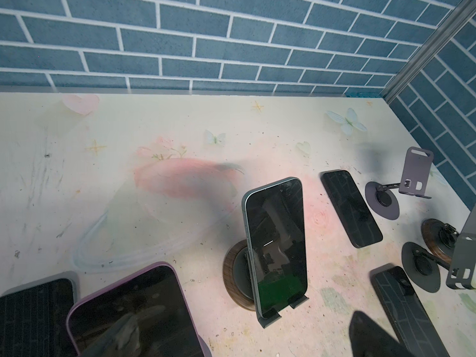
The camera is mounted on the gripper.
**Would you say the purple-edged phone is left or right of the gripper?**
left

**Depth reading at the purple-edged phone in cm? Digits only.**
15.9

